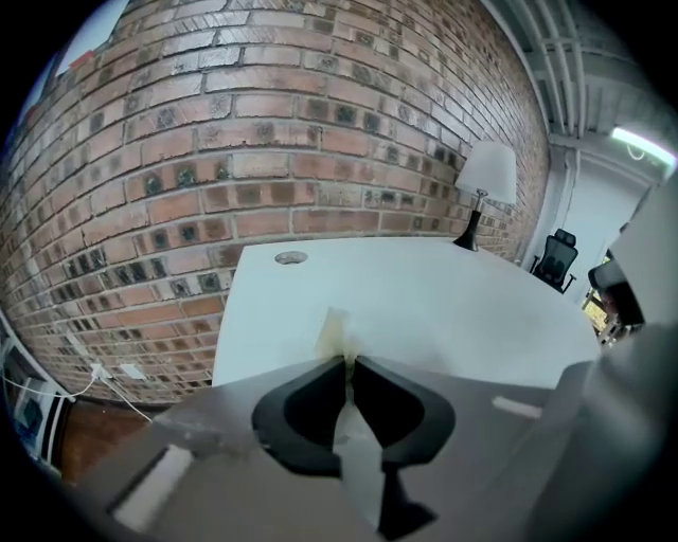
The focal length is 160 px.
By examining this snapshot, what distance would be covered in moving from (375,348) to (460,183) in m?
0.56

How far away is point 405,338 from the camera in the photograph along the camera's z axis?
0.478ft

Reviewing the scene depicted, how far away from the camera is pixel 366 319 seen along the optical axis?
0.17 metres

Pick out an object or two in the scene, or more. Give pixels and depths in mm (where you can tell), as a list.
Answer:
- tissue [335,330]: 114 mm
- brick wall [265,127]
- black office chair [558,254]

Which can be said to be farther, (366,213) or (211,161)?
(366,213)

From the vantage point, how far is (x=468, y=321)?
168mm

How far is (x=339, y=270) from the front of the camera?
0.25 metres

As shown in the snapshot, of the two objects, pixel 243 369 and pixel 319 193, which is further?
pixel 319 193

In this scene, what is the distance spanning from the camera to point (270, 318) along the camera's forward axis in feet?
0.50

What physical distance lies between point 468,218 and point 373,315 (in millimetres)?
757

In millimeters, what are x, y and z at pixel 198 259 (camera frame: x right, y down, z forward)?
(-314, -36, 279)

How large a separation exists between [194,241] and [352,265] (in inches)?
12.98

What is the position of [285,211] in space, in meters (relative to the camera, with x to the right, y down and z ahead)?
(-0.122, -0.140, 0.317)

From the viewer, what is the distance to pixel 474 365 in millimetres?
115

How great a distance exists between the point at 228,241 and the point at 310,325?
28.3cm

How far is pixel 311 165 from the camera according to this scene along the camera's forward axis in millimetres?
291

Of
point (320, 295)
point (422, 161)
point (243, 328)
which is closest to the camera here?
point (243, 328)

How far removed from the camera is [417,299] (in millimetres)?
202
